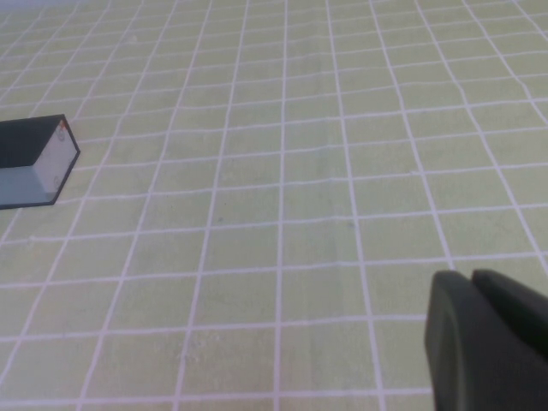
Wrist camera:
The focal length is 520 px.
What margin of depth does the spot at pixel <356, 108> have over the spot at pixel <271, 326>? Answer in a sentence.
Relative to the spot at pixel <271, 326>, the spot at pixel <356, 108> is further back by 156 mm.

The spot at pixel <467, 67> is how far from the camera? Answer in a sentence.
The image puts the spot at pixel <467, 67> at a depth of 462 mm.

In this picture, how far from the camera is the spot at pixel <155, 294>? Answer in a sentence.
From the viewpoint of this photo, the spot at pixel <155, 294> is 311 mm away.

